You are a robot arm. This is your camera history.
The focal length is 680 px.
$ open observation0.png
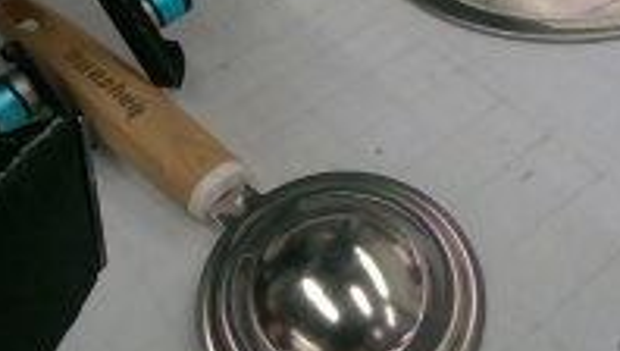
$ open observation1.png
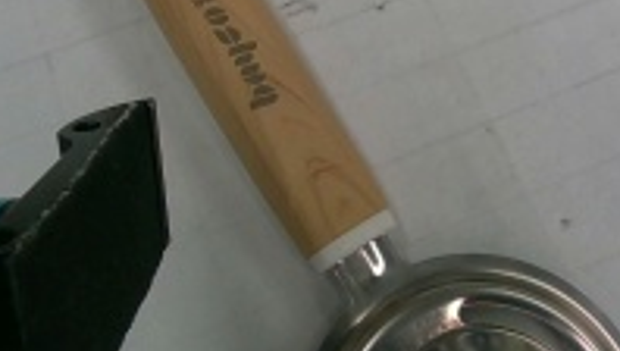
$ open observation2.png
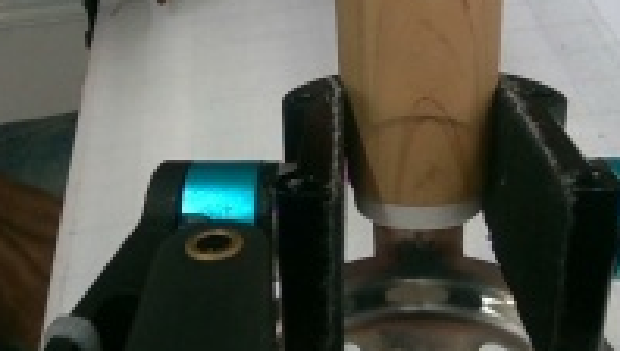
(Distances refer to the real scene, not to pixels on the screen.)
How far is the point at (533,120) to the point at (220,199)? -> 0.04 metres.
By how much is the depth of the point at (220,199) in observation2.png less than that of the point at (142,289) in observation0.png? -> 0.11 metres.
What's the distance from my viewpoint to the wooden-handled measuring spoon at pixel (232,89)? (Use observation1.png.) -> 0.14 metres.
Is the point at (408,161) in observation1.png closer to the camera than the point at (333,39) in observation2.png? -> Yep.
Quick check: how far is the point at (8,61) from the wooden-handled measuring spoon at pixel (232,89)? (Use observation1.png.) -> 0.07 metres.
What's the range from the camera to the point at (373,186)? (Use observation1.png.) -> 0.14 metres.
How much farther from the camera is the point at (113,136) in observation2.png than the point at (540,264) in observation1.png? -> 0.14 metres.
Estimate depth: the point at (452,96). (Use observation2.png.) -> 0.09 metres.
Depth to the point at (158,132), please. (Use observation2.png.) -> 0.29 metres.
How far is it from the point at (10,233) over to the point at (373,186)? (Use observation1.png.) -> 0.09 metres.
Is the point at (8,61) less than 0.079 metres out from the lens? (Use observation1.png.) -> Nope.
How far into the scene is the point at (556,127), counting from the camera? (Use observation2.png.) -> 0.08 metres.
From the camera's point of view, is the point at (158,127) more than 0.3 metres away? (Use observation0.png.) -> Nope.
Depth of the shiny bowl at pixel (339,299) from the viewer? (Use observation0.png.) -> 0.17 metres.
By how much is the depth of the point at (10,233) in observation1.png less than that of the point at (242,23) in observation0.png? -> 0.18 metres.
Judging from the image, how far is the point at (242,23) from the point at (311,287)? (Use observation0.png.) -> 0.12 metres.
